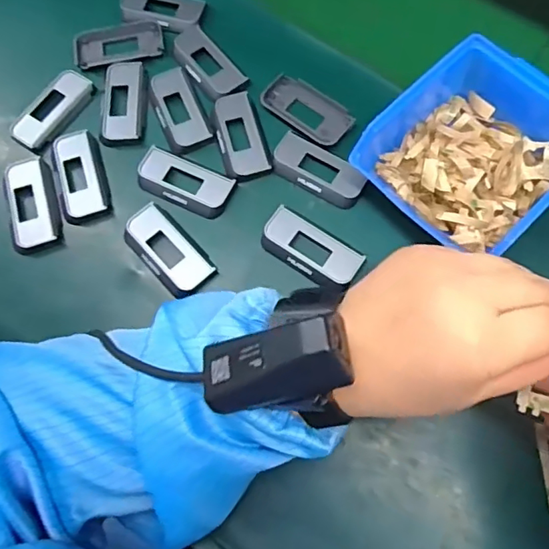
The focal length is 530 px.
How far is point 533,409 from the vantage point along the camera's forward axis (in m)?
0.284

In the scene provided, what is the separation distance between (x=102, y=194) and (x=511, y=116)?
323 mm

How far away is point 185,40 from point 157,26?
0.094 ft

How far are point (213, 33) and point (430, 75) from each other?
0.195m

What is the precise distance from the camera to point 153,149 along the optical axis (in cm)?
41.9

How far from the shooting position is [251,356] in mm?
246

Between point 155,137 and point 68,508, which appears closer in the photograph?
point 68,508

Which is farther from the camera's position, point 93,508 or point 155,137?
point 155,137

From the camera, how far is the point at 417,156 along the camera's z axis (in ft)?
1.231

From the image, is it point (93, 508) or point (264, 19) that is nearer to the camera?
point (93, 508)

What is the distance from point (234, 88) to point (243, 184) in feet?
0.284

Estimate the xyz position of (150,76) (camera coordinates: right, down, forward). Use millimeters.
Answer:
(-103, -169, 436)

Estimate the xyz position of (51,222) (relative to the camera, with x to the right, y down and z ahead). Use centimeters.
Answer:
(-16.8, -4.3, 40.9)

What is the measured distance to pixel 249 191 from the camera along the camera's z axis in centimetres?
40.7

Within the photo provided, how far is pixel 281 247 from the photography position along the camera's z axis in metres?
0.388

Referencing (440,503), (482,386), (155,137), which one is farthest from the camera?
(155,137)

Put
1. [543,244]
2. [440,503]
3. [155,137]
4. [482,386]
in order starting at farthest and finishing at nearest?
[155,137] > [543,244] > [440,503] > [482,386]

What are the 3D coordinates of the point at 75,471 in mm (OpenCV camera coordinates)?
(-103, 99, 291)

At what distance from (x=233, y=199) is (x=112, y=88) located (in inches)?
5.64

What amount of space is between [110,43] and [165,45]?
0.051m

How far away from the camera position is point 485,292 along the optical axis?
23.9cm

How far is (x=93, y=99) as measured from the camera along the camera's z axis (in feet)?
1.430

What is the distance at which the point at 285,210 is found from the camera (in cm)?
39.5
